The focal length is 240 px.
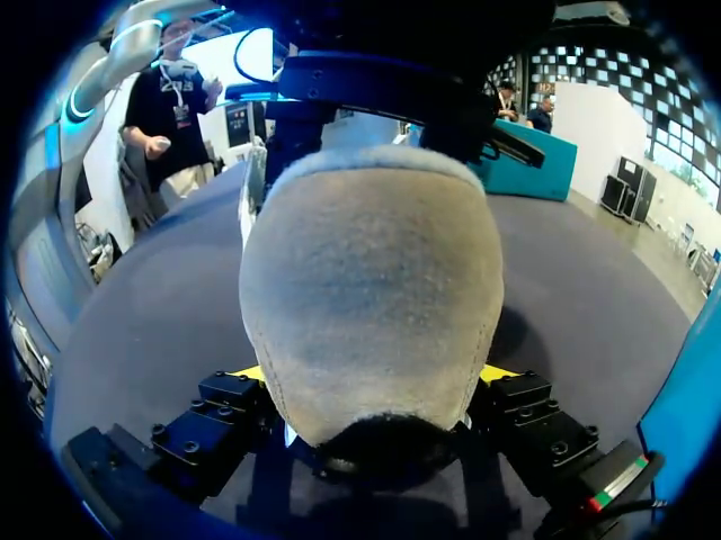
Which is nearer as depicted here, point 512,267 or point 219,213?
point 512,267

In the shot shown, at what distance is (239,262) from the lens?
21.4 centimetres

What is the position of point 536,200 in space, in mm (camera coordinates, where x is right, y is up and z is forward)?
(319, 151, 376)

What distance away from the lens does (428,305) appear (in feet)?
0.175

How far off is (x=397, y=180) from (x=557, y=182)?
0.529m

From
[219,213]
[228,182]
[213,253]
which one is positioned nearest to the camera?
[213,253]

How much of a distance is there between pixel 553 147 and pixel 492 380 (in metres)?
0.489

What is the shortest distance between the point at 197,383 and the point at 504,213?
0.400 meters

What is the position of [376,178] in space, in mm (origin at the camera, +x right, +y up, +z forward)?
(0, 21, 47)

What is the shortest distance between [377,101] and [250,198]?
72mm

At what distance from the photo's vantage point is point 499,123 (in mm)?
293

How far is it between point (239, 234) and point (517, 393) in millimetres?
313

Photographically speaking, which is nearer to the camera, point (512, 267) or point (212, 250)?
point (512, 267)

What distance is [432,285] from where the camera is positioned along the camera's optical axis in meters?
0.052

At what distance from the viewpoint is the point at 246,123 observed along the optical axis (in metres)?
3.385

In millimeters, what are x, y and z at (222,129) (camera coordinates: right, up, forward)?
(-2864, 2737, 3096)

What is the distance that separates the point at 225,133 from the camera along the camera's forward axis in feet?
10.544

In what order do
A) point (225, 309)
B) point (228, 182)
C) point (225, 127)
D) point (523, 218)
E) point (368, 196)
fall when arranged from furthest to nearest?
point (225, 127) > point (228, 182) > point (523, 218) > point (225, 309) > point (368, 196)

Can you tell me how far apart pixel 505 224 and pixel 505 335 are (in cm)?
19.3

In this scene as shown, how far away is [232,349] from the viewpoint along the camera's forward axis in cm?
13.5

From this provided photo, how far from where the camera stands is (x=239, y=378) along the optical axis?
7.0cm

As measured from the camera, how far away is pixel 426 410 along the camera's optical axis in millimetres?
59

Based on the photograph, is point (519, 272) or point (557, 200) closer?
point (519, 272)
